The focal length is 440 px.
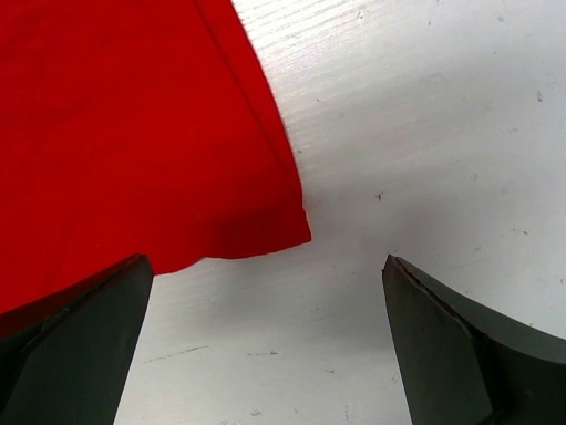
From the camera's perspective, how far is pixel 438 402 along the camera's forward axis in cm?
9.9

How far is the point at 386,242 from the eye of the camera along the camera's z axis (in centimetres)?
20.0

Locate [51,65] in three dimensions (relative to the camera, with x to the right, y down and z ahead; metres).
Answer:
(-0.096, -0.061, 0.179)

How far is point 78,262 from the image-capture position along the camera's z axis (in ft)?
0.69

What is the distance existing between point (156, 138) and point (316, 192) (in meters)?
0.07

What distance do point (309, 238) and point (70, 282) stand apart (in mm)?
122

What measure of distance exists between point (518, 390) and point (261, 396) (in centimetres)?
19.1

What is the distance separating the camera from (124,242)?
206mm

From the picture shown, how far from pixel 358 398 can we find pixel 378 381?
0.02 meters

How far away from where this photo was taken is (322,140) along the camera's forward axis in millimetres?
186

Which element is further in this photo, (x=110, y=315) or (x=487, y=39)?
(x=487, y=39)

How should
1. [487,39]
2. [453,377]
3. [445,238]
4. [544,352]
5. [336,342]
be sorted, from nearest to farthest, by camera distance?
[544,352] → [453,377] → [487,39] → [445,238] → [336,342]

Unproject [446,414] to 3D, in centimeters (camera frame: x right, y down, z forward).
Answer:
(3.6, 4.4, 9.4)

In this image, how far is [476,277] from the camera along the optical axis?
0.20 m

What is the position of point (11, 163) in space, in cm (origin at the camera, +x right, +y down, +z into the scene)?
(-12.2, -2.2, 19.5)

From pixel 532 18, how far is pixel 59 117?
196 mm

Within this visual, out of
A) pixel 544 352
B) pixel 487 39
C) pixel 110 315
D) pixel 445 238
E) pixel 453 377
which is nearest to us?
pixel 544 352

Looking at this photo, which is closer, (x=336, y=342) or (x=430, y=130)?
(x=430, y=130)

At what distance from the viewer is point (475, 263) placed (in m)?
0.20

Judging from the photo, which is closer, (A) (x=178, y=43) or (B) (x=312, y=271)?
(A) (x=178, y=43)

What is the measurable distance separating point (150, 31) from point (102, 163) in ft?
0.20

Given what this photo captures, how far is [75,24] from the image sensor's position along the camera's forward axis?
173 millimetres

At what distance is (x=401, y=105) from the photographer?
17.9 centimetres
